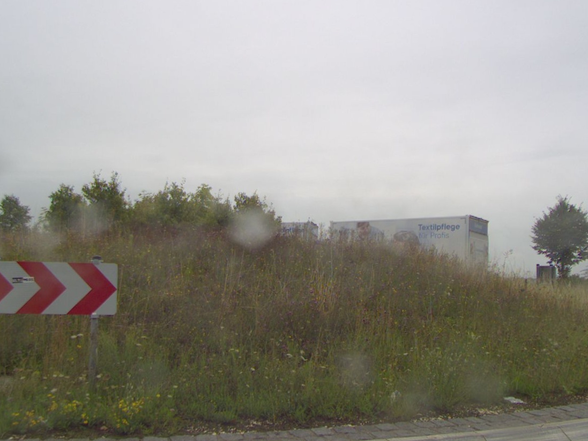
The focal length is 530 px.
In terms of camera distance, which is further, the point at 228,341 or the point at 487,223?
the point at 487,223

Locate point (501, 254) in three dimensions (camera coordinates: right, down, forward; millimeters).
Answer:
(4842, 784, 13000)

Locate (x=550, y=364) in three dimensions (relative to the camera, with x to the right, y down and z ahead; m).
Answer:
(2.55, 1.39, 5.50)

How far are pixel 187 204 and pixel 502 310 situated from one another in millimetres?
7334

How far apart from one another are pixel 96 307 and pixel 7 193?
4038 centimetres

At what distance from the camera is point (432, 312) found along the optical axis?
878 cm

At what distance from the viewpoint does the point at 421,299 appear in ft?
29.9

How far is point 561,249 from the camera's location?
119 feet

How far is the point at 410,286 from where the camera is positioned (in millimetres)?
9646

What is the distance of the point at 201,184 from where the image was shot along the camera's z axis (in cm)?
1575

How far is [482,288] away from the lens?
10072 mm

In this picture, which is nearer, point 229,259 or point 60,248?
point 60,248

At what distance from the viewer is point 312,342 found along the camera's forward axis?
636cm

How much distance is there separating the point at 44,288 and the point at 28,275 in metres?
0.20

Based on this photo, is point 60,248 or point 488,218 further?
point 488,218

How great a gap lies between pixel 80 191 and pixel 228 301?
8.88 m

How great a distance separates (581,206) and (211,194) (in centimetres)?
3016

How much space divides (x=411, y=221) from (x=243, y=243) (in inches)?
673

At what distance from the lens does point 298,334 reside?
21.8ft

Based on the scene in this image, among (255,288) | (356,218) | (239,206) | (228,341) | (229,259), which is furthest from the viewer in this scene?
(356,218)

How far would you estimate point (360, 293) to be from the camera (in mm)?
8668

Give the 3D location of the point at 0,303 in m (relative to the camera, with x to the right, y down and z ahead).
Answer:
(-2.88, 0.77, 4.88)

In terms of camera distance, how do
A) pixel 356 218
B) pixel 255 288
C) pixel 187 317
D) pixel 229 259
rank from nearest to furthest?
pixel 187 317 → pixel 255 288 → pixel 229 259 → pixel 356 218
